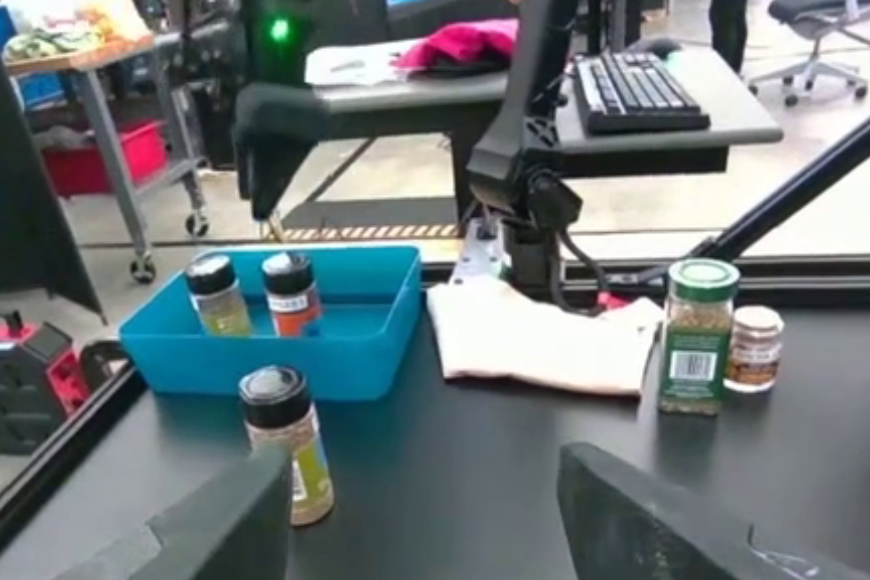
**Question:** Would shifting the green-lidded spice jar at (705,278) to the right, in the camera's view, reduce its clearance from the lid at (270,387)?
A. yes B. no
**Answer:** B

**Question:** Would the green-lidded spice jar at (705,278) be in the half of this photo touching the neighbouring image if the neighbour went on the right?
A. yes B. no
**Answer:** A

